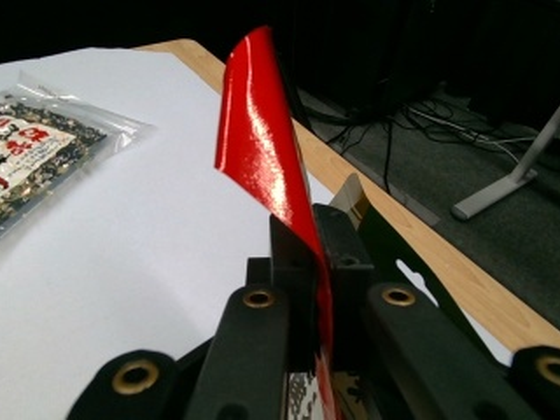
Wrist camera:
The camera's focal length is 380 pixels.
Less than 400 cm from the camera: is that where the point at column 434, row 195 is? Yes.
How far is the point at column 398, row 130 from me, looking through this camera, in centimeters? About 178.3 cm.
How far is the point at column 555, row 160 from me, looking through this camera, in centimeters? About 175.1 cm.
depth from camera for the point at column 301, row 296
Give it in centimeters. About 7.8 cm.
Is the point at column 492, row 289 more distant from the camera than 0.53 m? No.
